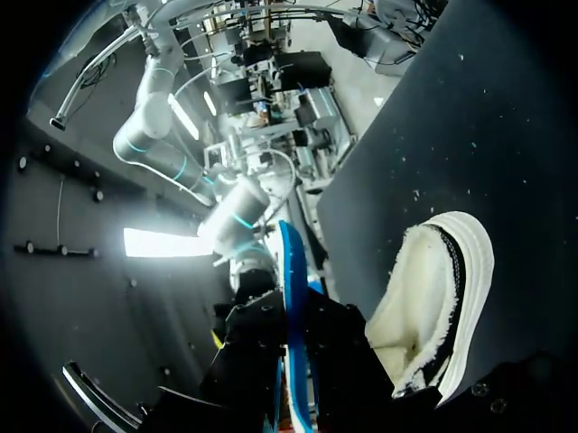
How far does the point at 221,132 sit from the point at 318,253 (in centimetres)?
514.4

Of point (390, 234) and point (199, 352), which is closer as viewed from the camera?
point (390, 234)

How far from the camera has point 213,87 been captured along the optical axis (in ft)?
14.32

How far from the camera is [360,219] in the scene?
1.079 ft

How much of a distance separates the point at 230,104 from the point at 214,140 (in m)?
3.62

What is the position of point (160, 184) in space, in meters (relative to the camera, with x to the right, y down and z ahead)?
(-2.421, -0.675, 2.791)

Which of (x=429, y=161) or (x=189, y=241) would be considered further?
(x=189, y=241)

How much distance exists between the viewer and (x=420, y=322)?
14.5 centimetres

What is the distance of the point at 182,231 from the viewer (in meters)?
3.43

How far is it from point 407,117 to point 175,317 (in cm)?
371.5

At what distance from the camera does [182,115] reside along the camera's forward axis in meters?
3.23

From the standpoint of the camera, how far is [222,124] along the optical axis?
488.3 centimetres

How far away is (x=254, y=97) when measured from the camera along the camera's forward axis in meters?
1.84

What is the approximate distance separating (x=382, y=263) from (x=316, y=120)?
5.806 feet

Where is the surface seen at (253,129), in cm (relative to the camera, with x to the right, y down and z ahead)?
(-45.6, -103.2, 192.5)

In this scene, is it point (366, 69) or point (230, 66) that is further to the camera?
point (230, 66)

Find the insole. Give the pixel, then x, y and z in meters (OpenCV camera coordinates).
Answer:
(291,316), at (-0.001, 0.047, 0.086)

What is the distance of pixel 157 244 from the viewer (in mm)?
1801
